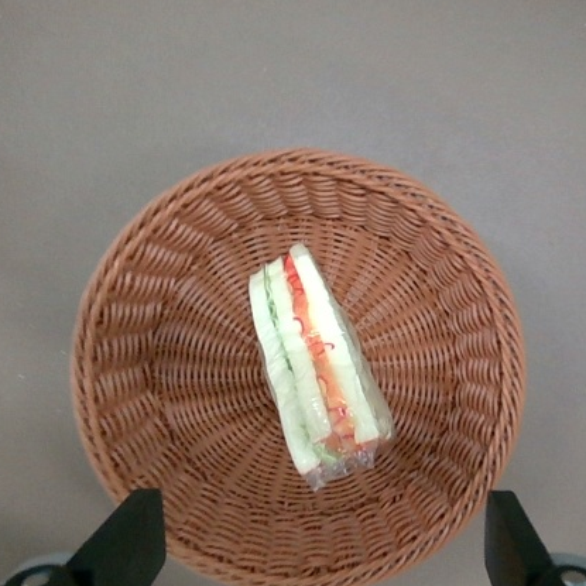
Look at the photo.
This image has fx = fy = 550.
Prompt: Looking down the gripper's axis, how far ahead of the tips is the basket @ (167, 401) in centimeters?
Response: Approximately 22.7 centimetres.

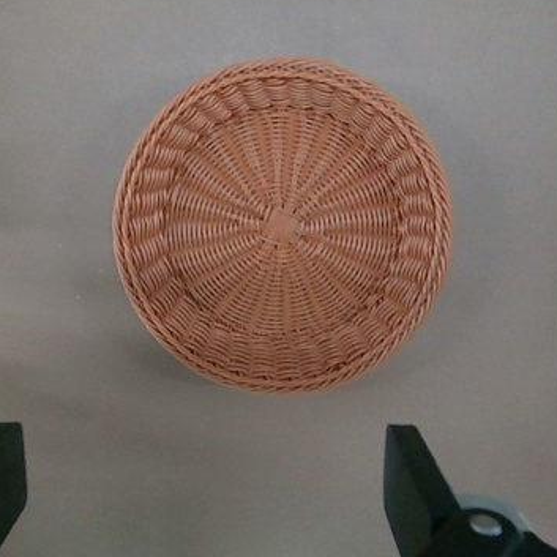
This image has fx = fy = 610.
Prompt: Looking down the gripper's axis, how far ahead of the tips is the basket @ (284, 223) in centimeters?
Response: Approximately 41.3 centimetres.

